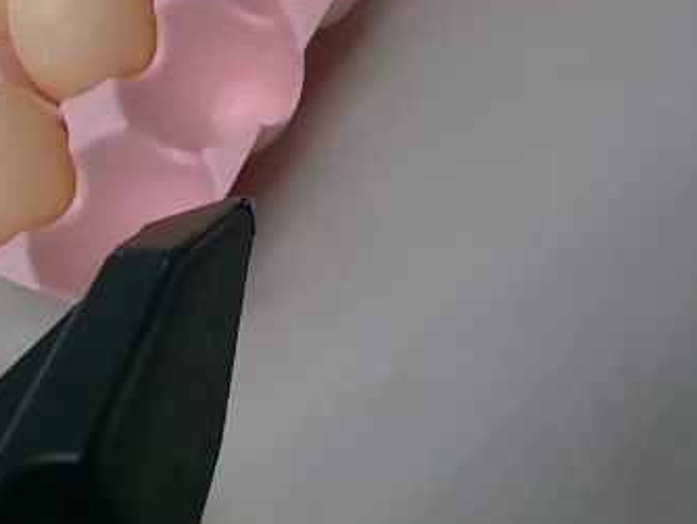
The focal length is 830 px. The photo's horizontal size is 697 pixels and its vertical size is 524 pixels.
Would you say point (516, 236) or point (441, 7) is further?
point (441, 7)

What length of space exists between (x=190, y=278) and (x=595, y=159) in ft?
0.50

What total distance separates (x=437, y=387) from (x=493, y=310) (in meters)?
0.02

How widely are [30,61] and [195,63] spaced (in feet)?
0.14

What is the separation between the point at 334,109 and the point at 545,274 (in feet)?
0.26

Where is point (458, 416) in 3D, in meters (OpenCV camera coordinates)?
(0.025, 0.035, 0.190)

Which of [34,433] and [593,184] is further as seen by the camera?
[593,184]

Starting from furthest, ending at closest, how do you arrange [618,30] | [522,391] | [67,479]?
[618,30], [522,391], [67,479]

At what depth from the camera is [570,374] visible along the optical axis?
0.19 meters

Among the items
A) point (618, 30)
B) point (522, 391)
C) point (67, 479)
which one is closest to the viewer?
point (67, 479)

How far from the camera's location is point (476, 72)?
229 mm

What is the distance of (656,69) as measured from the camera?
0.21 meters

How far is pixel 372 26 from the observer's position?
24.5 cm

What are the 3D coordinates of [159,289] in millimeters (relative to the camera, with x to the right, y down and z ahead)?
(-16, 2, 74)

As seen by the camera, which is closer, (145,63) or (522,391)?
(522,391)

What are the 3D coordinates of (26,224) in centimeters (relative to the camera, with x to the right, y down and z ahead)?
(-8.0, -1.0, 21.2)

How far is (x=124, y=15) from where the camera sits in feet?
0.72

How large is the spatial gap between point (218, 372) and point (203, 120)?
15.3 centimetres

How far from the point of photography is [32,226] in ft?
0.70

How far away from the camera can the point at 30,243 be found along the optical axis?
0.674 feet

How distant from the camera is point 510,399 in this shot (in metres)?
0.19

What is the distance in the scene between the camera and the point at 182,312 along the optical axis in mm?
76
